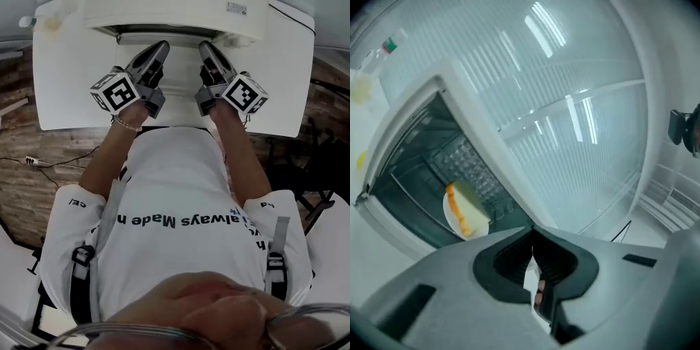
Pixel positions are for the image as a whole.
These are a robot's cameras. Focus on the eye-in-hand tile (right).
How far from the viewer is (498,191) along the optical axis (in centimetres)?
40.0

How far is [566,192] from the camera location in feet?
1.894

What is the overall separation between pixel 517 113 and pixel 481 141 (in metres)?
0.296

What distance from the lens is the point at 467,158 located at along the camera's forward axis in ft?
1.049

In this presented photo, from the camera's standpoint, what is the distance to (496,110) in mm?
309

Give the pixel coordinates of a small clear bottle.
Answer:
(370, 69)

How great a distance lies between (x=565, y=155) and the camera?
471 millimetres

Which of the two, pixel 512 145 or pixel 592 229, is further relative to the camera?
pixel 592 229

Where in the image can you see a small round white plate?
(450, 218)

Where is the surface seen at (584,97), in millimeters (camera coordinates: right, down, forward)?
(265, -353, 360)

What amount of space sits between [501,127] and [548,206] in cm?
48.8

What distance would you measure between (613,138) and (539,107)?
1.801 ft

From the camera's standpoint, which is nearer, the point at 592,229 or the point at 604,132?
the point at 604,132

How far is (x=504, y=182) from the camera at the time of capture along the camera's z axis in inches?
5.09

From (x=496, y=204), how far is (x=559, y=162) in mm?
344

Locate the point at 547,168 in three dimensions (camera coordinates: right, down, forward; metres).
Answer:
(0.104, -0.030, 0.472)

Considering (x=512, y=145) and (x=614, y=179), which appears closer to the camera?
(x=512, y=145)

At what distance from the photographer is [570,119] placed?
1.296 ft

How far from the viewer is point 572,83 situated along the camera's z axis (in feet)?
1.049

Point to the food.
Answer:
(470,204)
